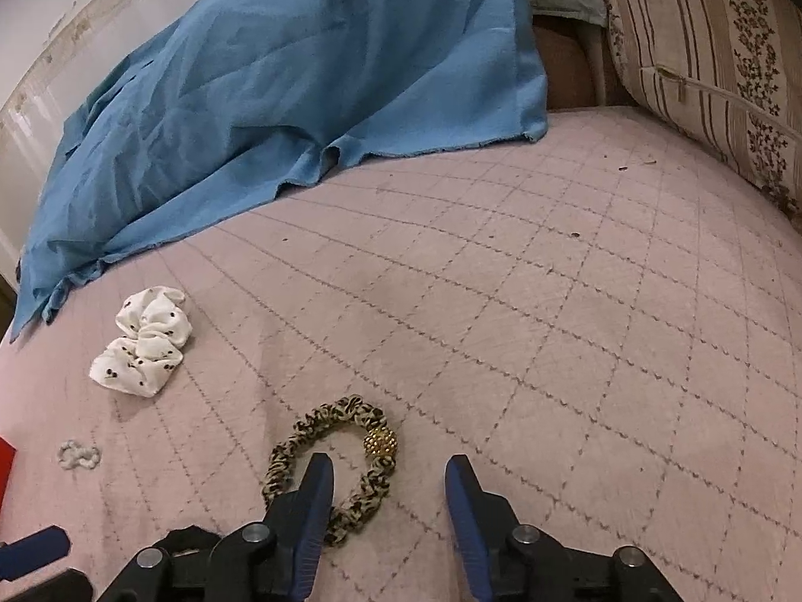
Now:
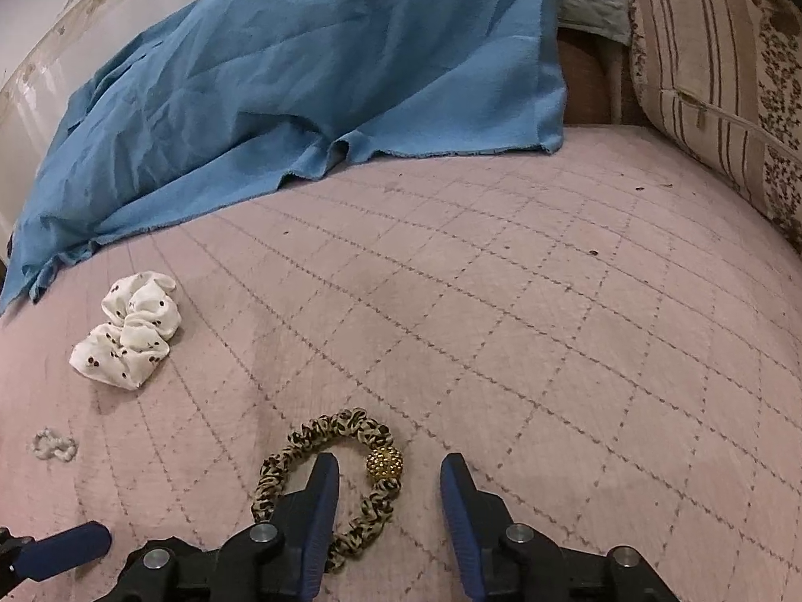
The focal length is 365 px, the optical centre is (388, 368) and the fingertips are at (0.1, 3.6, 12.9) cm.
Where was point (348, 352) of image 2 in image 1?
[346, 345]
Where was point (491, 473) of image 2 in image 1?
[480, 447]
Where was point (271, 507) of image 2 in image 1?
[278, 490]
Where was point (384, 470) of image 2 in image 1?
[379, 448]
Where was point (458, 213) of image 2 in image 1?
[446, 207]
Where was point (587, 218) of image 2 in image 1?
[569, 202]
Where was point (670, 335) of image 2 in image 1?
[652, 308]
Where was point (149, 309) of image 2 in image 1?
[161, 321]
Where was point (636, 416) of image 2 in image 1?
[619, 387]
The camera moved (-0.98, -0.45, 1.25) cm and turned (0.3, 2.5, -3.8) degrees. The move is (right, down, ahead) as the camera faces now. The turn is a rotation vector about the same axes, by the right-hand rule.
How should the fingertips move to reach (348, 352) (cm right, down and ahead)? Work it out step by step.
Match in image 1: (346, 345)
Lens distortion: small
Corrected for the turn = (346, 345) rotated by (-0.3, -2.5, 3.8) degrees = (331, 344)
Parallax in x = 331 - 348 = -17 px
Pixels from centre = 331 - 388 = -57 px
Depth = (focal length * move right - pixels from centre * move ahead) / parallax = (365 * (-0.98) - (-57) * 1.25) / (-17) = (-357.7 - (-71.25)) / (-17) = -286.45 / (-17) = 16.8 cm
Right of the camera = (x - centre x) * depth / focal length = (348 - 388) * 16.8 / 365 = -1.8 cm
Down from the camera = (y - centre y) * depth / focal length = (352 - 368) * 16.8 / 365 = -0.7 cm
From the fingertips = (right, down, depth) - fingertips = (-1.8, -0.7, 16.8) - (0.1, 3.6, 12.9) = (-1.9, -4.3, 3.9) cm
Would the fingertips close on that exact spot? no
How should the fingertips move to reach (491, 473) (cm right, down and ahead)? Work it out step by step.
Match in image 1: (480, 447)
Lens distortion: too large to triangulate
Estimated depth: about 12.1 cm
Right of the camera: about 3.7 cm
Down from the camera: about 3.7 cm
From the fingertips = (right, down, depth) - fingertips = (3.7, 3.7, 12.1) - (0.1, 3.6, 12.9) = (3.6, 0.1, -0.8) cm
Would the fingertips close on that exact spot? maybe
